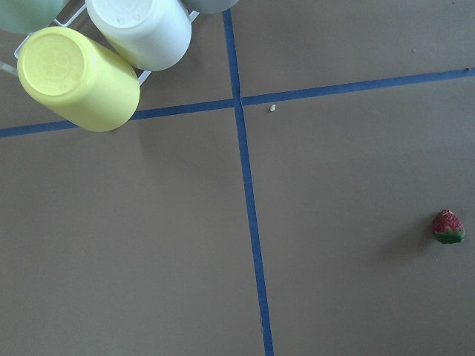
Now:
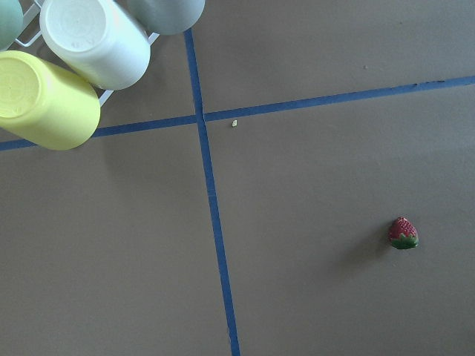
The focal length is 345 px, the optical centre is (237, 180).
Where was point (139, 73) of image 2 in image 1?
[180, 52]
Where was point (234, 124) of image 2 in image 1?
[272, 109]
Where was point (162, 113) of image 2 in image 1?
[199, 97]
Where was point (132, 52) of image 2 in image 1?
[175, 29]
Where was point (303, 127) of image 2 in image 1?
[345, 113]
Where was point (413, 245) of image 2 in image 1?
[459, 240]
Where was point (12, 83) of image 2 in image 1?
[57, 60]
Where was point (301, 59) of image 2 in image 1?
[345, 41]
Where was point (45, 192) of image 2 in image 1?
[81, 174]
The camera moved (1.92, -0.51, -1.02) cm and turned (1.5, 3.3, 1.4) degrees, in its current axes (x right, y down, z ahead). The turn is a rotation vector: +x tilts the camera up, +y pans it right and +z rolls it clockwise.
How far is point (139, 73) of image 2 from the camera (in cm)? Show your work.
Same point in image 1: (180, 52)
Lens distortion: small
Without the rotation = (180, 52) rotated by (-1.5, -3.3, -1.4) degrees = (157, 62)
Parallax in x = 157 - 139 = 18 px
Pixels from centre = 157 - 237 = -80 px
Depth = (focal length * move right - pixels from centre * move ahead) / parallax = (345 * 1.92 - (-80) * (-1.02)) / 18 = (662.4 - 81.6) / 18 = 580.8 / 18 = 32.3 cm
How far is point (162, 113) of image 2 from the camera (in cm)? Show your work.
Same point in image 1: (199, 97)
Lens distortion: small
Without the rotation = (199, 97) rotated by (-1.5, -3.3, -1.4) degrees = (177, 107)
Parallax in x = 177 - 162 = 15 px
Pixels from centre = 177 - 237 = -60 px
Depth = (focal length * move right - pixels from centre * move ahead) / parallax = (345 * 1.92 - (-60) * (-1.02)) / 15 = (662.4 - 61.2) / 15 = 601.2 / 15 = 40.1 cm
